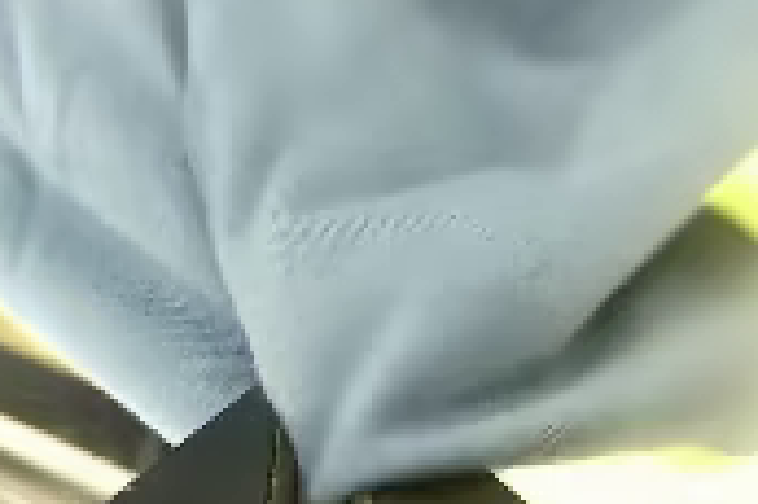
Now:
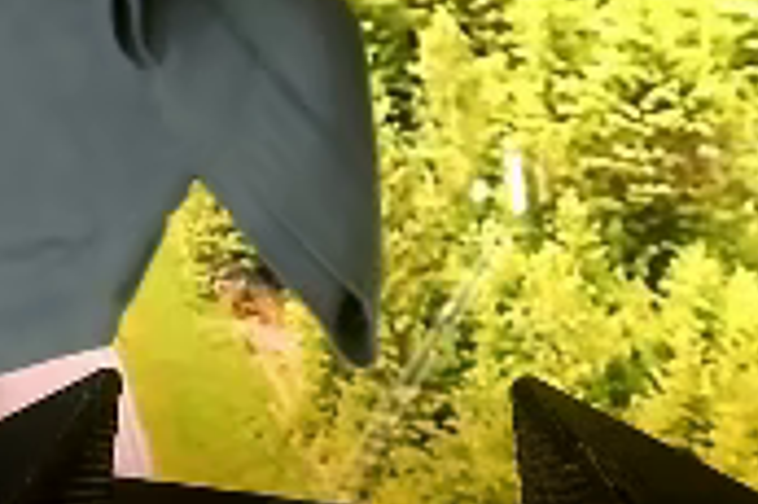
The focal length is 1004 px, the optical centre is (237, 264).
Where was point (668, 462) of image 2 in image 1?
on the gripper
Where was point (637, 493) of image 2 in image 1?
on the gripper
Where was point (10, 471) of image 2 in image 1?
on the gripper
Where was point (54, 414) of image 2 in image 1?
on the gripper
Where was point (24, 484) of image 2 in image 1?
on the gripper
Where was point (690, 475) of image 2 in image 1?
on the gripper
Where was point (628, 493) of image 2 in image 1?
on the gripper
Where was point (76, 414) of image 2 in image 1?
on the gripper
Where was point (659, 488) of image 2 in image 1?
on the gripper
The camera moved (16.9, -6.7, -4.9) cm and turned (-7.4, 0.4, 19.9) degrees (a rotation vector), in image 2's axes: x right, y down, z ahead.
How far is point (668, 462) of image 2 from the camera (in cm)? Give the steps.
In image 1: it moves with the camera, so can't triangulate
Depth by eye: about 13.5 cm
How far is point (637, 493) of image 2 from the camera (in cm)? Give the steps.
In image 1: it moves with the camera, so can't triangulate
Depth by eye: about 13.2 cm
